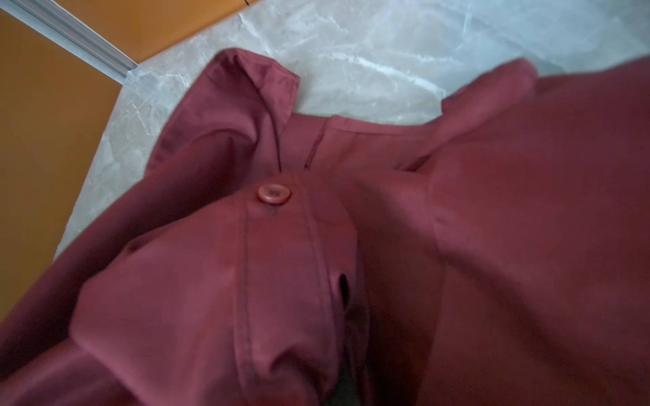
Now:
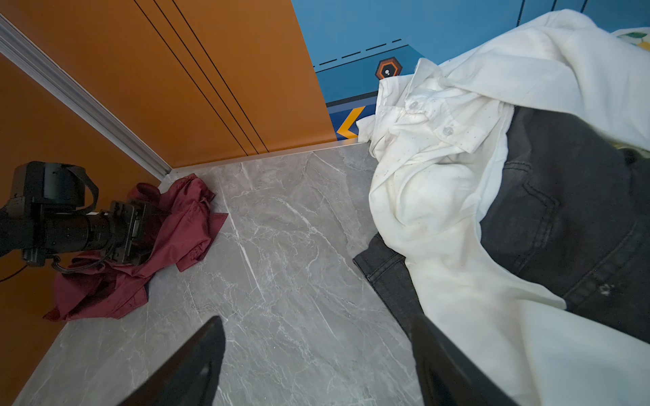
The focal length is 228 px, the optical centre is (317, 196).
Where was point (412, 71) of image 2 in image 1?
out of view
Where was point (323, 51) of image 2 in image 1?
out of view
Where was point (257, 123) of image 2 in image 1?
out of view
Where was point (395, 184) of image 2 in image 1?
out of view
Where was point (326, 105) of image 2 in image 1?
out of view
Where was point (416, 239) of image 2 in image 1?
out of view
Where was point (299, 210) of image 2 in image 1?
[399, 66]
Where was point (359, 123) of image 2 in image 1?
out of view
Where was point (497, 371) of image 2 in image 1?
out of view
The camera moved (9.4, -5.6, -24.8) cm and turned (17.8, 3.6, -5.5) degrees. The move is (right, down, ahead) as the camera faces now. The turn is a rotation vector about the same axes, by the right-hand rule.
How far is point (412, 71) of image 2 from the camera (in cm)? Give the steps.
In image 1: out of view, so can't triangulate
Estimated depth ≈ 41.6 cm
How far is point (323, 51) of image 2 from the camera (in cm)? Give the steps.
In image 1: out of view, so can't triangulate
Estimated depth ≈ 41.8 cm
